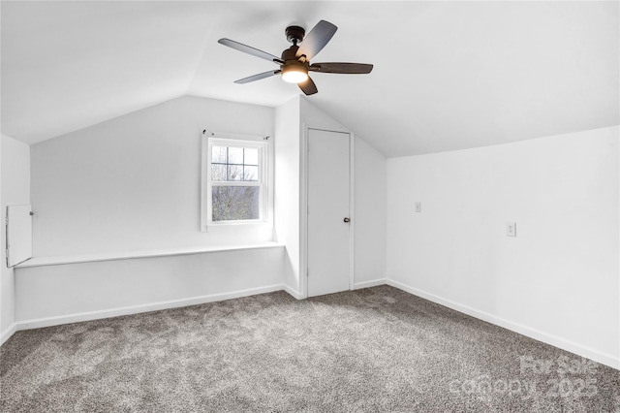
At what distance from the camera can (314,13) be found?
2121 millimetres

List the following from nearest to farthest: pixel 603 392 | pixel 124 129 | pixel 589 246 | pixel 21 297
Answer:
1. pixel 603 392
2. pixel 589 246
3. pixel 21 297
4. pixel 124 129

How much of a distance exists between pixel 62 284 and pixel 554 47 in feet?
14.3

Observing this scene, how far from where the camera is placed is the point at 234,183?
4.32 meters

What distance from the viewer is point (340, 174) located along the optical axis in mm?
4207

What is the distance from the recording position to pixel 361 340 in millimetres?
2855

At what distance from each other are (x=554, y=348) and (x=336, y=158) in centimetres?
281

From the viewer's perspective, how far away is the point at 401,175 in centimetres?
432

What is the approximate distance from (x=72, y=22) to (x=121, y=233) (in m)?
2.64

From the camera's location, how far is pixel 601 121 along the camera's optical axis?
2.39 meters

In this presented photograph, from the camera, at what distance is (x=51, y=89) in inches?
87.7

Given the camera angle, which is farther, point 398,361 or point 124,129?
point 124,129

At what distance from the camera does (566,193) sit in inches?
104

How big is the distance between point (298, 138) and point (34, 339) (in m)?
3.14

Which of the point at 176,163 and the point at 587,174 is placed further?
the point at 176,163

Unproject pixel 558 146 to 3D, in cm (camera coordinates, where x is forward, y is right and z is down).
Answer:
(270, 201, -48)

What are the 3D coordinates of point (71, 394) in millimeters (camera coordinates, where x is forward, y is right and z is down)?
(2086, -1491, 1171)

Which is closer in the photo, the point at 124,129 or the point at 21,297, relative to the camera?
the point at 21,297

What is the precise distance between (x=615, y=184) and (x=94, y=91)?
394 cm

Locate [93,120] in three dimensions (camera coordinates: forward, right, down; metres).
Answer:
(3.41, -2.21, -0.87)

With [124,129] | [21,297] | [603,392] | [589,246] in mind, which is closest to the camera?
[603,392]

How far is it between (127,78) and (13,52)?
3.46ft

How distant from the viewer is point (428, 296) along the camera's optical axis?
3922 millimetres
